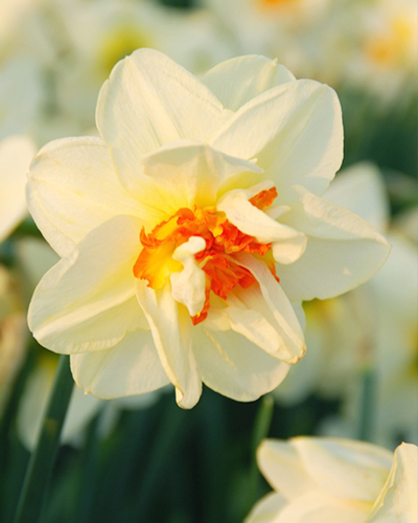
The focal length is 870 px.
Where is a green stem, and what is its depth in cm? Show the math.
Position in the image: (256, 442)
Endpoints: (245, 513), (266, 396)
Apparent span = √((266 − 245)² + (513 − 396)²) = 119 px
Real span ≈ 4.0 cm
Distance = focal length × real span / apparent span = 870 × 4.0 / 119 = 29.2 cm
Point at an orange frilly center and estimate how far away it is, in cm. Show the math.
Position in the image: (211, 253)
Endpoints: (135, 262), (270, 243)
Apparent span = √((270 − 135)² + (262 − 243)²) = 136 px
Real span ≈ 3.5 cm
Distance = focal length × real span / apparent span = 870 × 3.5 / 136 = 22.4 cm
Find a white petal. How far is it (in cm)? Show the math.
Position in the image: (151, 109)
Endpoints: (104, 140), (197, 80)
Apparent span = √((197 − 104)² + (140 − 80)²) = 111 px
Real span ≈ 2.9 cm
Distance = focal length × real span / apparent span = 870 × 2.9 / 111 = 22.7 cm
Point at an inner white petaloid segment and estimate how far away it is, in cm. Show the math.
Position in the image: (263, 223)
Endpoints: (226, 193), (300, 256)
Apparent span = √((300 − 226)² + (256 − 193)²) = 97 px
Real span ≈ 2.4 cm
Distance = focal length × real span / apparent span = 870 × 2.4 / 97 = 21.5 cm
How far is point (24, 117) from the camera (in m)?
0.377
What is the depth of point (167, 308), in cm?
22.2
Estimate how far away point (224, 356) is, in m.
0.236
